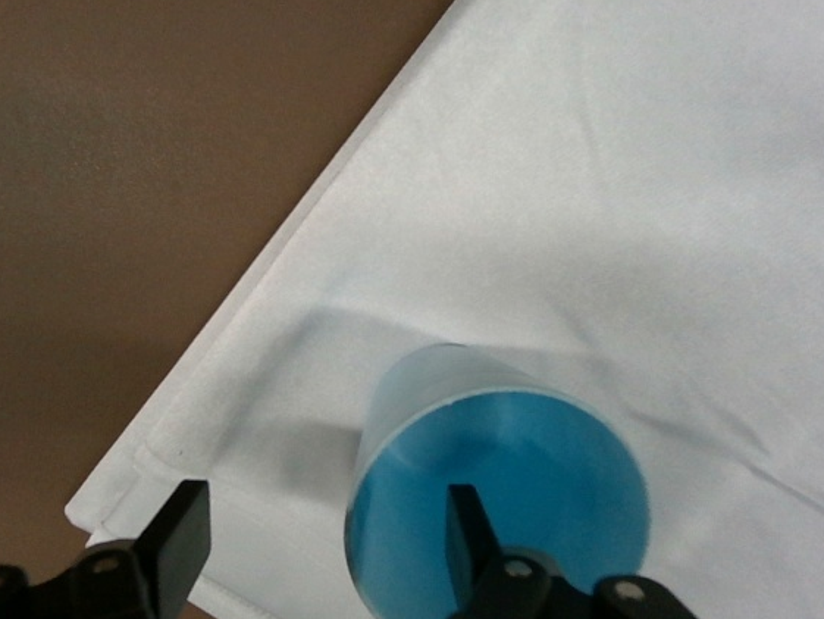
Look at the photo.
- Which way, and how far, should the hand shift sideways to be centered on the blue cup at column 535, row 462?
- 70 millimetres right
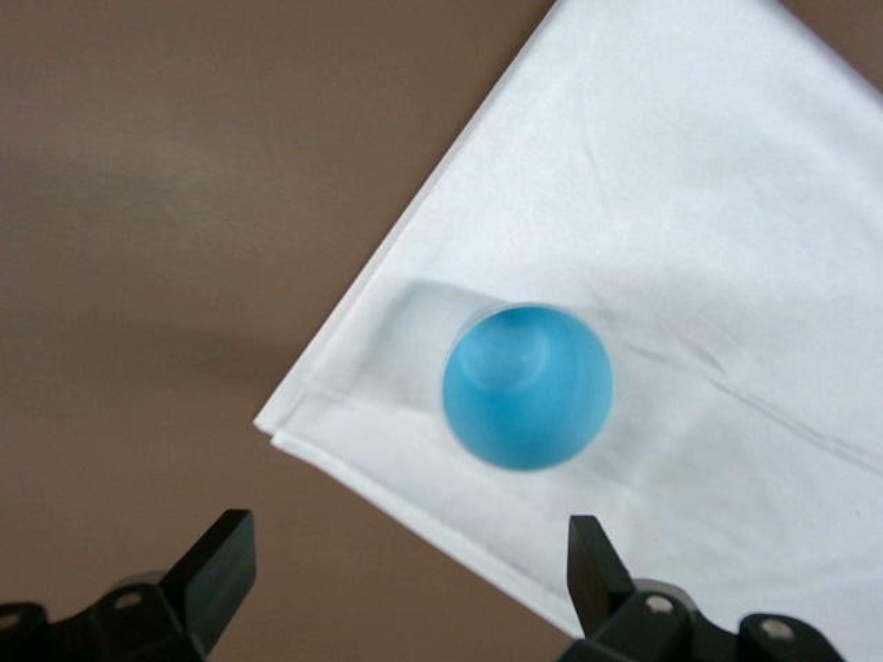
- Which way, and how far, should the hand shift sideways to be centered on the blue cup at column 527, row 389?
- 57 millimetres right
